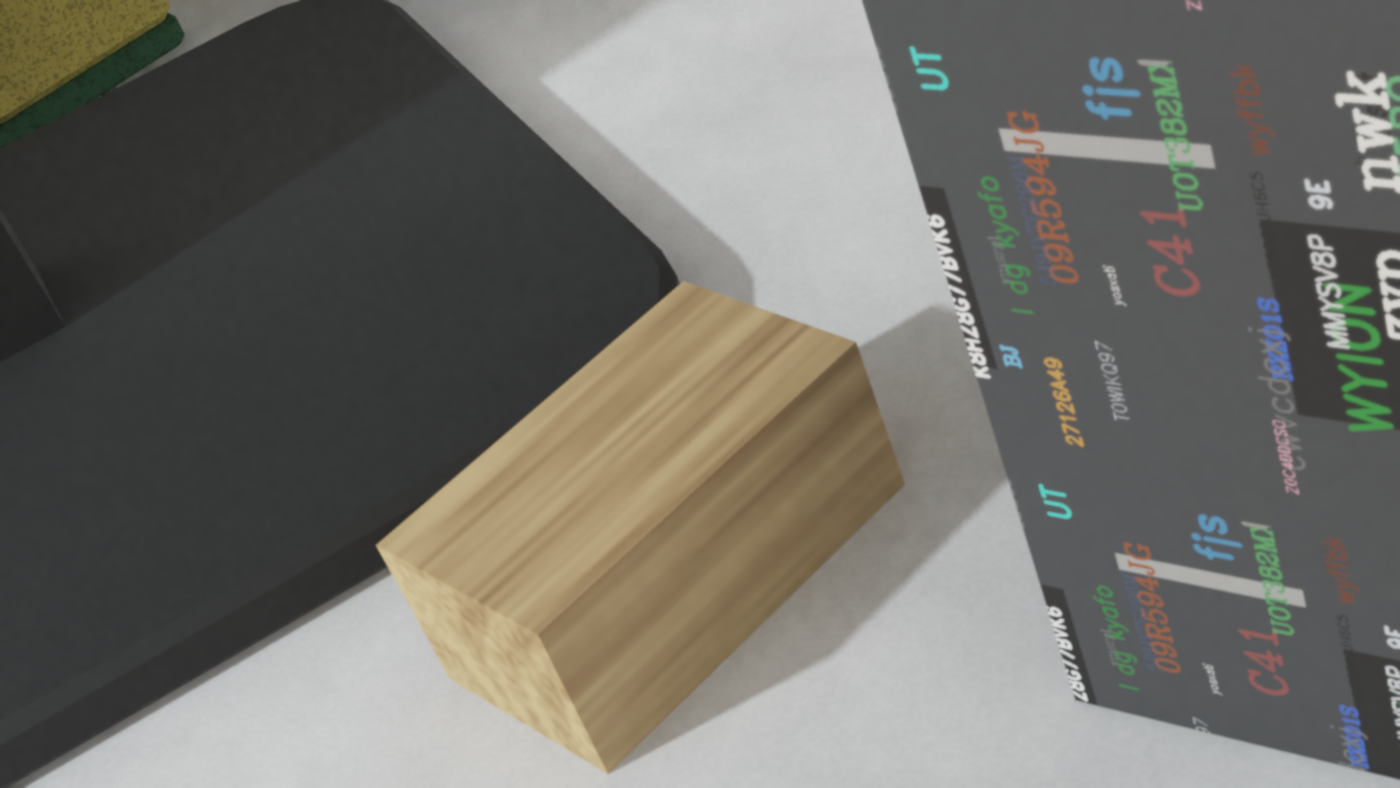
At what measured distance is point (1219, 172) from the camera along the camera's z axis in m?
0.187

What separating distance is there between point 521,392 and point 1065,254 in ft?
0.409

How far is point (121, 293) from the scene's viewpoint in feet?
1.215

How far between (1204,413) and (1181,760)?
0.050 meters

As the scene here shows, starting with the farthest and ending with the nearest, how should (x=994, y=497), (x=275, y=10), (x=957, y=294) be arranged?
(x=275, y=10) → (x=994, y=497) → (x=957, y=294)

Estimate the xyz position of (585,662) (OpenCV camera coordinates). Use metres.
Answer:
(-0.013, 0.031, 0.257)

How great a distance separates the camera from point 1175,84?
183 mm

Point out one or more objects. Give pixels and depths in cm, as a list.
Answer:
- block (646, 519): 26.0 cm

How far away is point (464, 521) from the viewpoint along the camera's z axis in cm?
27.0

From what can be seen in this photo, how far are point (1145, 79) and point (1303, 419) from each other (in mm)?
37

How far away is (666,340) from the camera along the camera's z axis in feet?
0.939

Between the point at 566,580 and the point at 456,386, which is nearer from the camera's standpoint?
the point at 566,580

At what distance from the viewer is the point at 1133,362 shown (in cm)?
20.8

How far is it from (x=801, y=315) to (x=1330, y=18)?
0.158m

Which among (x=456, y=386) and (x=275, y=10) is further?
(x=275, y=10)

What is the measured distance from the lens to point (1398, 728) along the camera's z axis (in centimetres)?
22.2

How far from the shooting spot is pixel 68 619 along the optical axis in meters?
0.305

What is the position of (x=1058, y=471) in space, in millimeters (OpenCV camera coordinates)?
(36, 8, 224)
